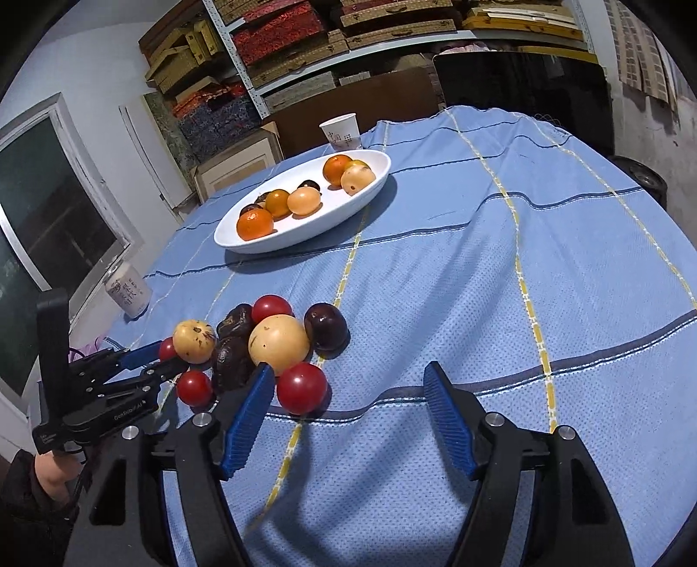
1. Of the two, point [411, 151] and point [289, 156], which is closest to the camera?
point [411, 151]
2. How far into the scene is point [307, 175], counting from the camera, in centimeters?
41.4
3. What's the depth to point [442, 387], in centimeters?
9.7
